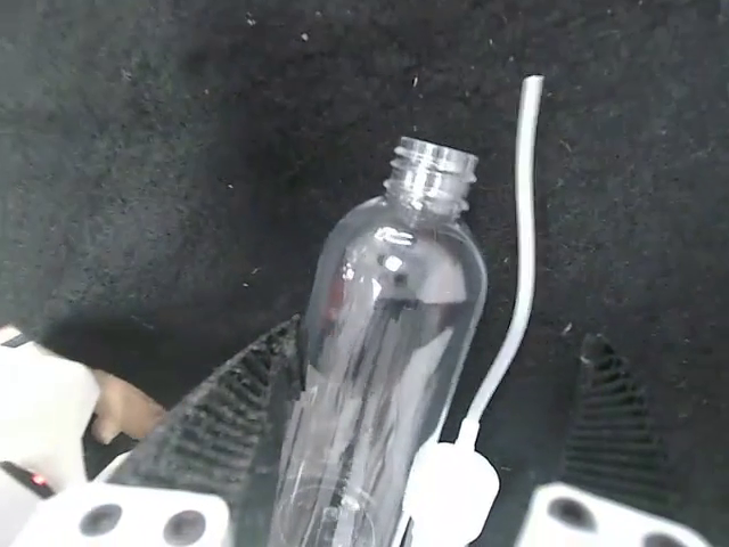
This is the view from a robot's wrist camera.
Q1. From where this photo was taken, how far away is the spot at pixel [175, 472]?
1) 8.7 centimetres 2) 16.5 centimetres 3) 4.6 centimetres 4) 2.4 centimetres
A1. 1

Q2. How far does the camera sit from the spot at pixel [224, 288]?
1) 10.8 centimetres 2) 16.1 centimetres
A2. 2

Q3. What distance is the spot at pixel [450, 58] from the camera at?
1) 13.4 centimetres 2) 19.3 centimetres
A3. 1

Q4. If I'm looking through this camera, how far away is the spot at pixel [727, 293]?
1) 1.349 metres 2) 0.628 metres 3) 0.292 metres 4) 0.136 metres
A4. 4

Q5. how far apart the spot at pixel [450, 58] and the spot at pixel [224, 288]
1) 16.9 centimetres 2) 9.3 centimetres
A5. 2

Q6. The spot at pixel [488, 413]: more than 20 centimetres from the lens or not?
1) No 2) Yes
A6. 1

